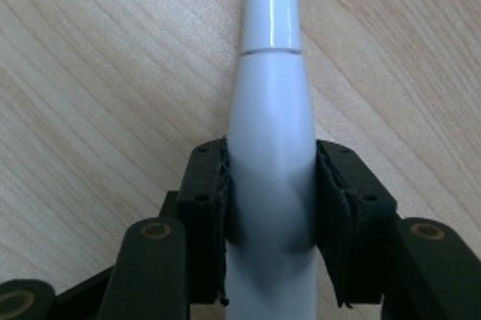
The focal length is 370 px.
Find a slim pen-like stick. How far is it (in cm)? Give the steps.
Position in the image: (271, 154)
Edges: (228, 147), (315, 147)
Size in the image = 315 − 228 = 87 px
Physical size ≈ 2.1 cm
Depth = focal length × physical size / size in the image = 370 × 2.1 / 87 = 8.9 cm
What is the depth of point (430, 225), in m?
0.072
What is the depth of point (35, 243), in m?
0.109
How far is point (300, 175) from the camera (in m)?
0.087
